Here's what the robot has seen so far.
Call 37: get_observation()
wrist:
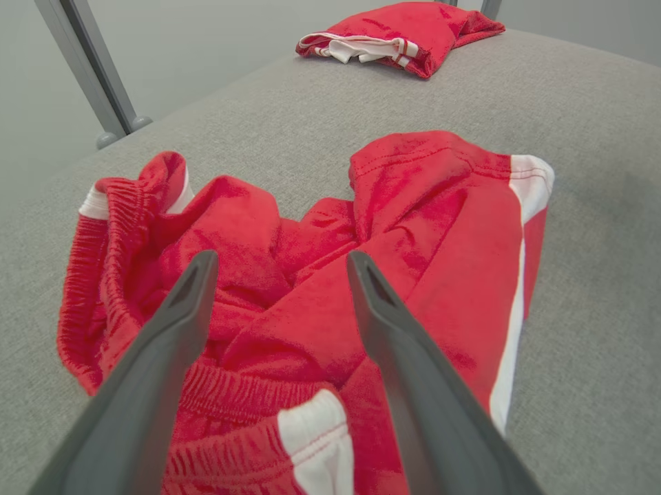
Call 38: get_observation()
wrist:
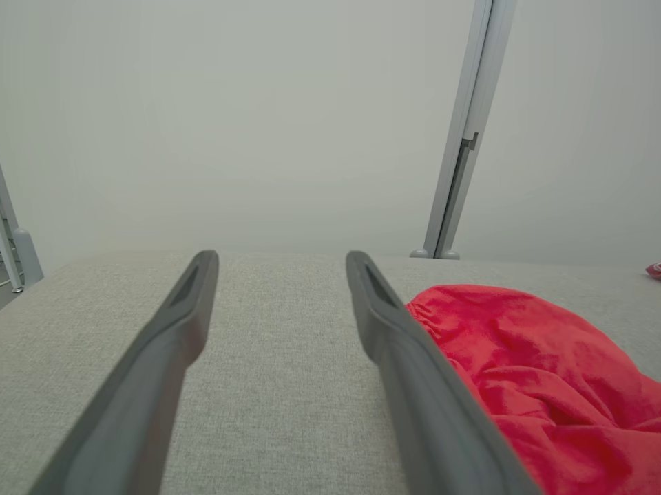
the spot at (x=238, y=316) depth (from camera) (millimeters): 333
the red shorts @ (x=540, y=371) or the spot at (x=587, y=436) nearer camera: spot at (x=587, y=436)
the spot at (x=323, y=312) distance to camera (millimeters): 349
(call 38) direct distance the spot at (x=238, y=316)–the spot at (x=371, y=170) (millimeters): 479
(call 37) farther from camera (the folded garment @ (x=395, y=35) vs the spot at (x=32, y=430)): folded garment @ (x=395, y=35)
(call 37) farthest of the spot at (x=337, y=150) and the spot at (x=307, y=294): spot at (x=337, y=150)
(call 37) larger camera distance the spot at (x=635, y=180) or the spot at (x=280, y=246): spot at (x=635, y=180)
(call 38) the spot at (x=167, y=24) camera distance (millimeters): 569
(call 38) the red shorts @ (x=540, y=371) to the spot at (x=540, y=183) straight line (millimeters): 621
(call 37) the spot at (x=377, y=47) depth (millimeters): 353
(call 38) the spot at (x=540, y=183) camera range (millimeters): 748
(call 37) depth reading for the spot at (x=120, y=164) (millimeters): 283
